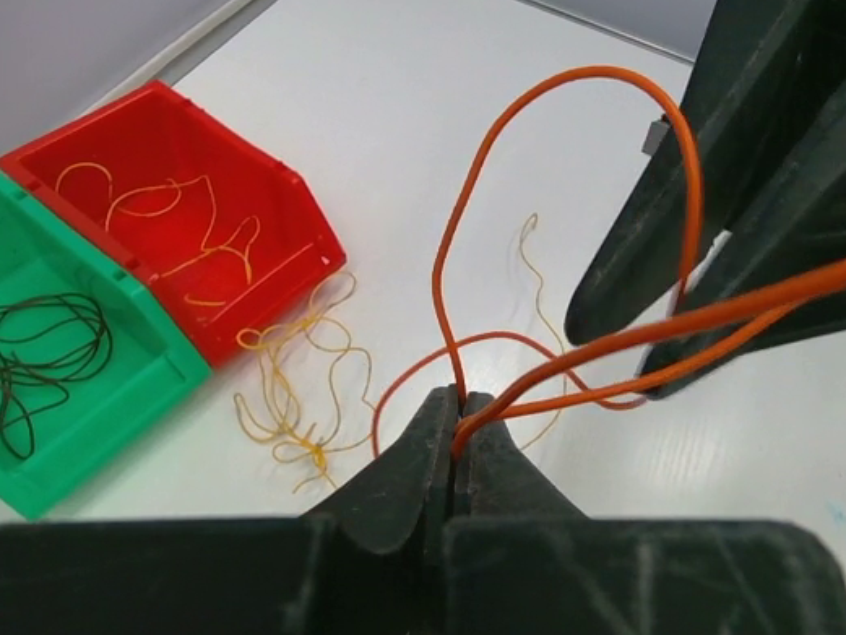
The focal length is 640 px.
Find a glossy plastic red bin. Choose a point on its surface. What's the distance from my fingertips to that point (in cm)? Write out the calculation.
Where the fingertips would meet: pixel (463, 401), depth ≈ 14.9 cm
Glossy plastic red bin: pixel (150, 137), depth ≈ 45.4 cm
Ahead = object depth - fingertip depth = 45.4 - 14.9 = 30.5 cm
Right of the fingertips ≈ -23.8 cm
Down from the fingertips ≈ -15.7 cm
Distance = sqrt(ahead^2 + right^2 + down^2) = sqrt(30.5^2 + (-23.8)^2 + (-15.7)^2) = 41.8 cm
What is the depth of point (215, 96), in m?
0.558
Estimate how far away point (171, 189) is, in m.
0.481
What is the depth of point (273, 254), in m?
0.463
